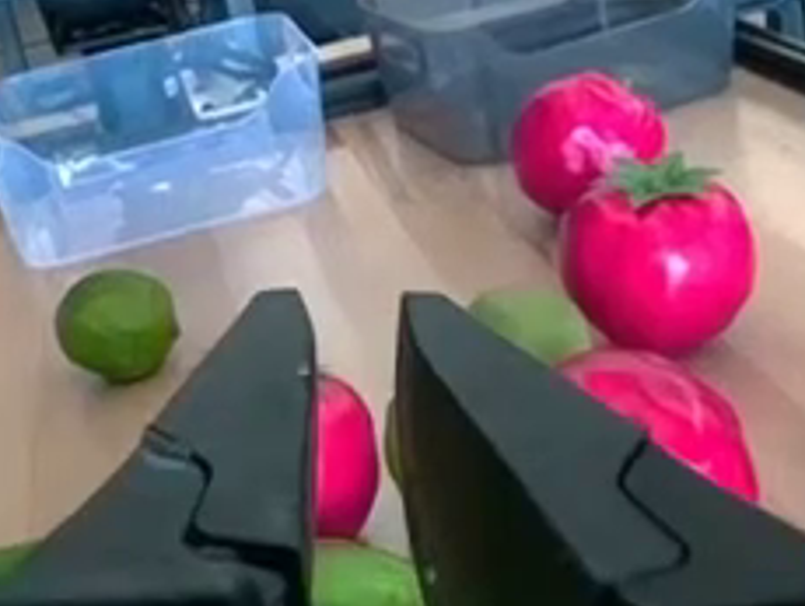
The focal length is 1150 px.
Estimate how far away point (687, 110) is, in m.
0.648
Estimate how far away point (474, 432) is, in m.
0.081
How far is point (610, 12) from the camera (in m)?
0.772
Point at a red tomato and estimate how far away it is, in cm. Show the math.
Pixel: (586, 127)
Edge pixels: (516, 172), (642, 97)
Span in the image = √((642 - 516)² + (172 - 97)²) = 147 px
True span ≈ 6.6 cm
Depth = focal length · true span / span in the image = 1150 · 6.6 / 147 = 51.6 cm
